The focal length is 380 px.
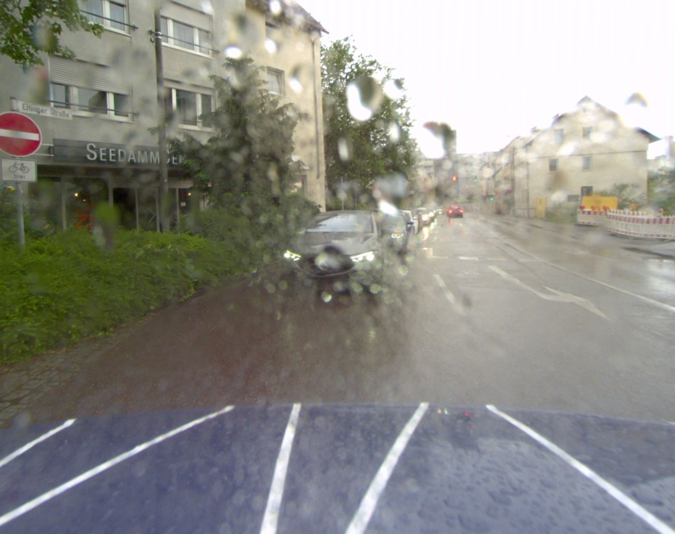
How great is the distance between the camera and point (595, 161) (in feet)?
125

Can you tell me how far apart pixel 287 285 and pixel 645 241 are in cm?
1844

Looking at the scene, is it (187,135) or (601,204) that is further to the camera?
(601,204)

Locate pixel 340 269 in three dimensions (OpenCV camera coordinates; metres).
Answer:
(0.01, 0.03, 6.54)

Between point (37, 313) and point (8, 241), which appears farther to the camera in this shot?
point (8, 241)

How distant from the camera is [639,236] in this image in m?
18.8

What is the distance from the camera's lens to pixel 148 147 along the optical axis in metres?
10.8

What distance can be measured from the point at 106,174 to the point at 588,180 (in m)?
42.0

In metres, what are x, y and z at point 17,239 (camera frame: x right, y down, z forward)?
(-4.98, -0.41, 5.35)

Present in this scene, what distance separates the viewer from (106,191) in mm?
12219

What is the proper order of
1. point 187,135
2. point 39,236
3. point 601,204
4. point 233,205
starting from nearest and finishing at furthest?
point 39,236 → point 233,205 → point 187,135 → point 601,204

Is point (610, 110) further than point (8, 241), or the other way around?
point (610, 110)

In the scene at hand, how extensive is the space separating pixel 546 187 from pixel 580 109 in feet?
26.0

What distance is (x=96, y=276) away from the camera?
4892mm

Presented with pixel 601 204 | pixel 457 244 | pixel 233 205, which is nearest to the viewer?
pixel 233 205

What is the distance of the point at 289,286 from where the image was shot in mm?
6938

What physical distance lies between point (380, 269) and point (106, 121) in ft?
29.8

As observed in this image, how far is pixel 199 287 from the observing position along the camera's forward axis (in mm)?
6662

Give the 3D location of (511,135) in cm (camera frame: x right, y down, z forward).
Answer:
(2118, -1627, 4693)

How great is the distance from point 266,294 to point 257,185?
342 centimetres

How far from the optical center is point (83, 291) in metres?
4.67

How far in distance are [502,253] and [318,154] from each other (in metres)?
10.9

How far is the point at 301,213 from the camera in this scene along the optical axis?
1339 cm
